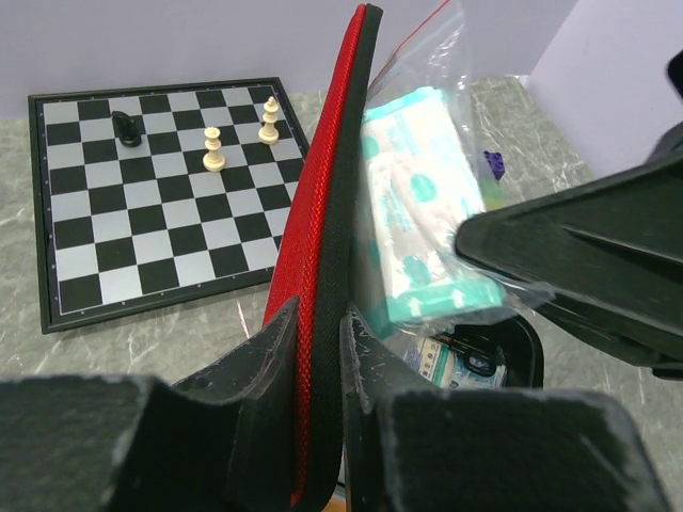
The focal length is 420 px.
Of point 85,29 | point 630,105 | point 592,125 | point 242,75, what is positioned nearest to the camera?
point 85,29

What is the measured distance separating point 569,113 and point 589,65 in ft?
0.262

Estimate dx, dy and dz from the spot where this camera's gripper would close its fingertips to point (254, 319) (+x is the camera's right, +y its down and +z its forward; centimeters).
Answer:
(-8.4, 4.6, 28.9)

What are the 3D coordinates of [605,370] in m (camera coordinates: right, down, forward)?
(0.316, 0.133, 0.492)

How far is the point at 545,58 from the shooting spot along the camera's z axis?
75.3 centimetres

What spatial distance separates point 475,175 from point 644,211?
53 mm

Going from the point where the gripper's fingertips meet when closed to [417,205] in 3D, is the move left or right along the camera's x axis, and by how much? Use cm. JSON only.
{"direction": "right", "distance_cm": 3.3}

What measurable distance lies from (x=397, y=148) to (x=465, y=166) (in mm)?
26

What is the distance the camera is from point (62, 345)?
0.388 metres

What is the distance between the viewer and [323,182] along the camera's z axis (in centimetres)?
14.6

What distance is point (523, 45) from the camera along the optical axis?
28.48 inches

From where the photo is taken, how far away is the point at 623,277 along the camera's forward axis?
0.126 m

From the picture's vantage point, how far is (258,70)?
0.591 m

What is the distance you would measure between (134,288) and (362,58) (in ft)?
1.086

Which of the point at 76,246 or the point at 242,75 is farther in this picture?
the point at 242,75

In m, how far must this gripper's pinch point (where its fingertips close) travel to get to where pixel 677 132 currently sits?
0.158

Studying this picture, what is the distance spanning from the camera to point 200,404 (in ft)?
0.137

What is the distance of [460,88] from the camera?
0.155 metres

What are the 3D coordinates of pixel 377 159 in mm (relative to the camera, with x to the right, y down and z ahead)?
(14, -37, 156)

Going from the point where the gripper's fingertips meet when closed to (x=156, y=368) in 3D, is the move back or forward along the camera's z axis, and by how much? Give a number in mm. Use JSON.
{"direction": "forward", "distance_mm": 245}

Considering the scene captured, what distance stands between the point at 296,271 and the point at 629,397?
513 millimetres

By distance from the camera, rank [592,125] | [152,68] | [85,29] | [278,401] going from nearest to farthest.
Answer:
[278,401]
[85,29]
[152,68]
[592,125]

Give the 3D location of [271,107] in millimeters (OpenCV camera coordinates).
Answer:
(-82, -183, 502)

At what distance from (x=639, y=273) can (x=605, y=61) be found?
0.699 meters

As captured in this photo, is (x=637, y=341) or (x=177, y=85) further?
(x=177, y=85)

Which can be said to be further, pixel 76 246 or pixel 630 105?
pixel 630 105

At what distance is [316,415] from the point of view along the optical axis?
113mm
